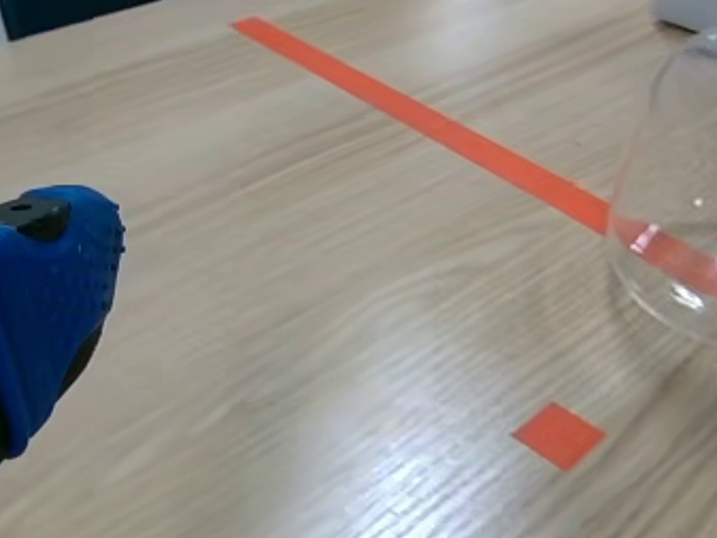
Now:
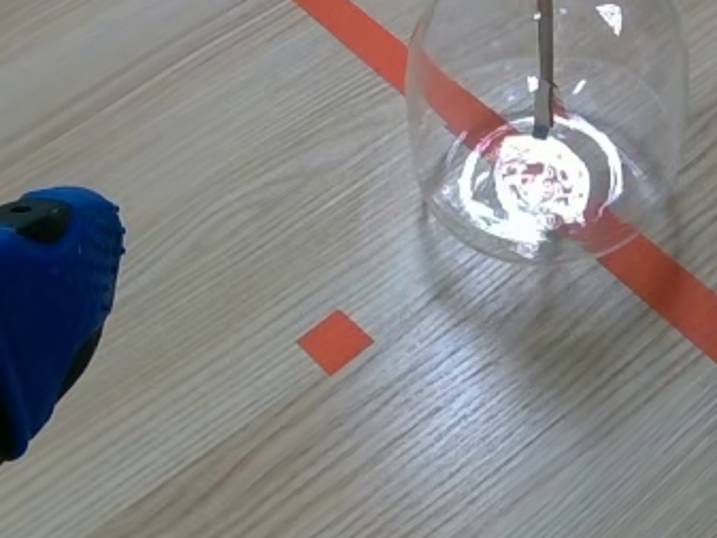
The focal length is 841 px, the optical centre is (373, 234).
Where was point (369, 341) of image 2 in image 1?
[600, 434]
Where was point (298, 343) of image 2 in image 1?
[515, 436]
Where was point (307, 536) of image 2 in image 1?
out of view
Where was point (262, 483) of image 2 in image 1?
out of view
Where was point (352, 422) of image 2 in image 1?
[612, 523]
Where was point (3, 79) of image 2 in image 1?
[82, 172]
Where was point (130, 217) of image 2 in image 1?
[268, 306]
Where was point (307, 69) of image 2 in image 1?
[438, 179]
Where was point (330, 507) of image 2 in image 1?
out of view
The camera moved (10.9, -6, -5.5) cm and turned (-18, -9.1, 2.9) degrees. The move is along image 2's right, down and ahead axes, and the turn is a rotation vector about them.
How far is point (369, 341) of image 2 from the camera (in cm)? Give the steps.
In image 1: (600, 434)
Lens distortion: small
Without the rotation = (600, 434) rotated by (18, 9.1, -2.9) degrees = (748, 154)
Disparity in x = 748 − 369 = 379 px
Pixels from centre = 748 − 373 = 375 px
Depth = (focal length × move right − pixels from centre × move ahead) / disparity = (841 × 10.9 − 375 × (-5.5)) / 379 = (9166.9 − (-2062.5)) / 379 = 11229.4 / 379 = 29.6 cm
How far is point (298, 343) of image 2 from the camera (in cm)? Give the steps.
In image 1: (515, 436)
Lens distortion: small
Without the rotation = (515, 436) rotated by (18, 9.1, -2.9) degrees = (657, 159)
Disparity in x = 657 − 298 = 359 px
Pixels from centre = 657 − 373 = 284 px
Depth = (focal length × move right − pixels from centre × move ahead) / disparity = (841 × 10.9 − 284 × (-5.5)) / 359 = (9166.9 − (-1562)) / 359 = 10728.9 / 359 = 29.9 cm
